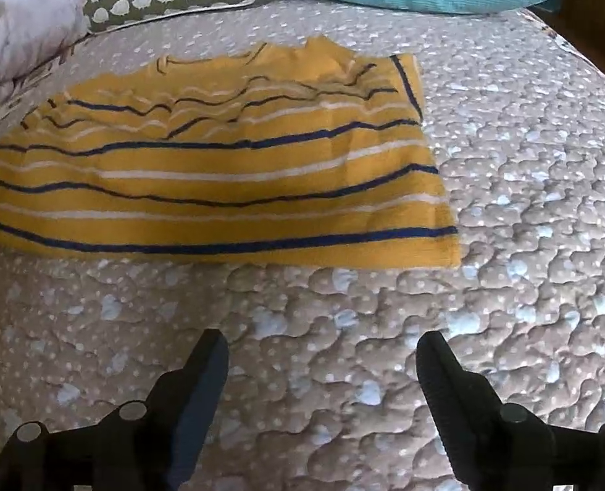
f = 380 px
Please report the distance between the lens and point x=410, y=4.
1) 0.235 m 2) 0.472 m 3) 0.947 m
2) 0.472 m
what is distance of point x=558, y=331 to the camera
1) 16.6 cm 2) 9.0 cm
1) 16.6 cm
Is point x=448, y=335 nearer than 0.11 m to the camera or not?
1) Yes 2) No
2) No
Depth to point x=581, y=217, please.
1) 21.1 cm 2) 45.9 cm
1) 21.1 cm
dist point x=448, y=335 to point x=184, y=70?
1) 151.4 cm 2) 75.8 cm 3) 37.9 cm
3) 37.9 cm
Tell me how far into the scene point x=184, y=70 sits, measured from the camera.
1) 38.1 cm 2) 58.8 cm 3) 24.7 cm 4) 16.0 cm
1) 38.1 cm
